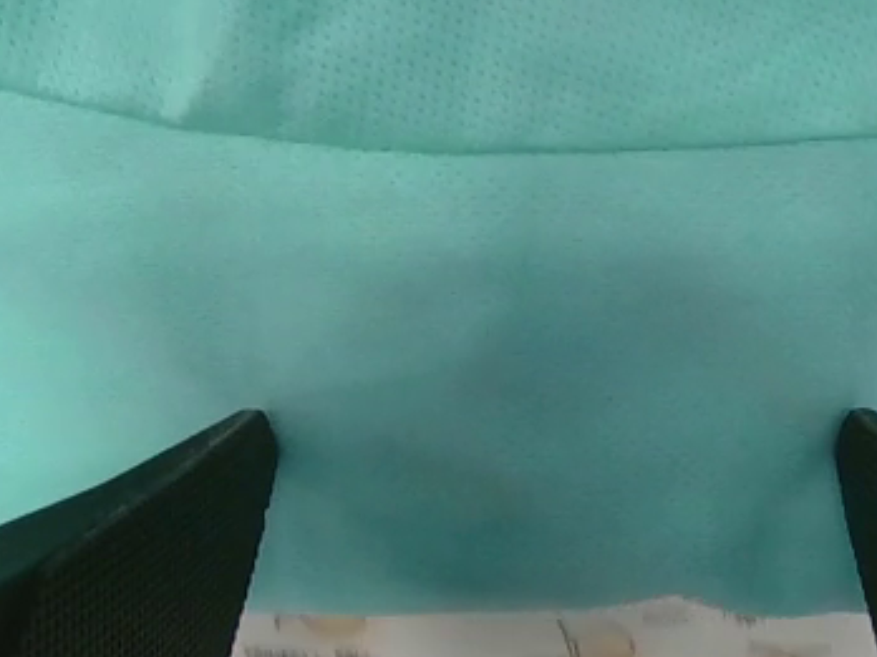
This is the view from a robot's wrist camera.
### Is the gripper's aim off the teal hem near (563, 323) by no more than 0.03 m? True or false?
True

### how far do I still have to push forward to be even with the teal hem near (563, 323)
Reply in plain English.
0.01 m from the fingertips.

